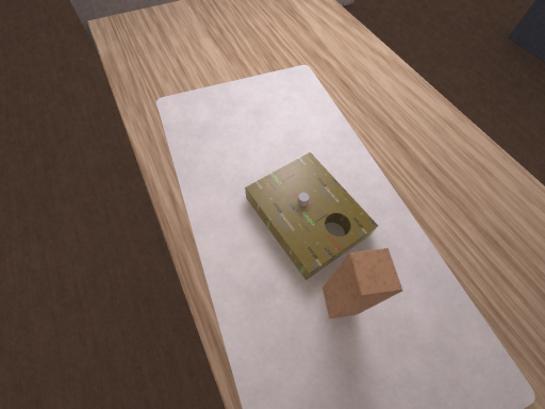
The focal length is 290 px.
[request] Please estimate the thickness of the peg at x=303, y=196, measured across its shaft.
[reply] Roughly 1.2 centimeters
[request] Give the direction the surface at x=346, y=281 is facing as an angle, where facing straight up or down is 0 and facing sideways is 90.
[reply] Roughly 90 degrees
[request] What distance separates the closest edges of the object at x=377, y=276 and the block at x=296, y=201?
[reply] Roughly 1.7 centimeters
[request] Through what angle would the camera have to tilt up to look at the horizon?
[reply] Roughly 61 degrees
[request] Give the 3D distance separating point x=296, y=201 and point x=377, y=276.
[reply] Roughly 15.5 centimeters
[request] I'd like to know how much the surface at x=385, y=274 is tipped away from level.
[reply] Roughly 0 degrees
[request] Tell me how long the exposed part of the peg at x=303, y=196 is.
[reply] Roughly 1.2 centimeters
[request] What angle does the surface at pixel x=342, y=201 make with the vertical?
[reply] Roughly 90 degrees
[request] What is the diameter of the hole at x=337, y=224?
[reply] Roughly 3.1 centimeters
